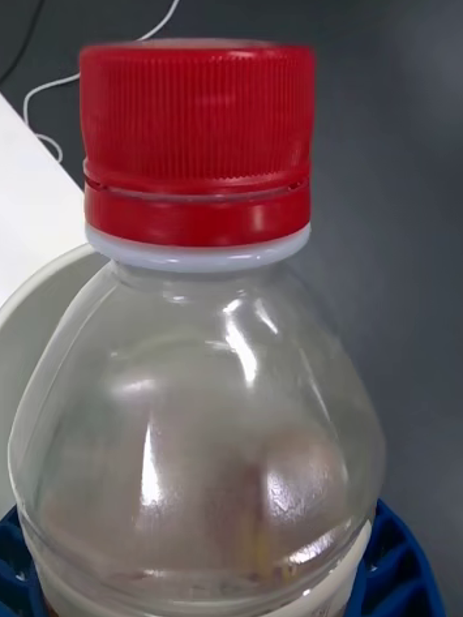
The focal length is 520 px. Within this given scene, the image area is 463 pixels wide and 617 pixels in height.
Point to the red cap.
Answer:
[196, 141]

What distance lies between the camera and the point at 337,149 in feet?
4.412

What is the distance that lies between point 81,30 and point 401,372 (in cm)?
117.7

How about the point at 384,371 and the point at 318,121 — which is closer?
the point at 384,371

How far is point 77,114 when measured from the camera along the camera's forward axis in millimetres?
1256

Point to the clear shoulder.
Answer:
(200, 448)

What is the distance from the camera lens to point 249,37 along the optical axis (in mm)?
1364

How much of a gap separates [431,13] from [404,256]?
2.339 feet

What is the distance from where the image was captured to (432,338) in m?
1.292

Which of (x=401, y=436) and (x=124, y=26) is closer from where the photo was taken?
(x=401, y=436)

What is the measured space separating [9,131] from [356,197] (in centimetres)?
99.4

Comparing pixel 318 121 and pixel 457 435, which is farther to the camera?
pixel 318 121

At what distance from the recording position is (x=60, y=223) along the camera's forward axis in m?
0.492

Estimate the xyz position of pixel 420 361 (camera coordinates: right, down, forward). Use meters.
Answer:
(0.459, 0.131, 1.273)

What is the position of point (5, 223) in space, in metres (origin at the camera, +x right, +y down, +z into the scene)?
(-0.218, -0.082, 0.485)

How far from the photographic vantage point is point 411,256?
4.354 ft

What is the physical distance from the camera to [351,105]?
137.4 cm

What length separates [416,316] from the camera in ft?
4.258

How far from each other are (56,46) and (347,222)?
86.3 centimetres
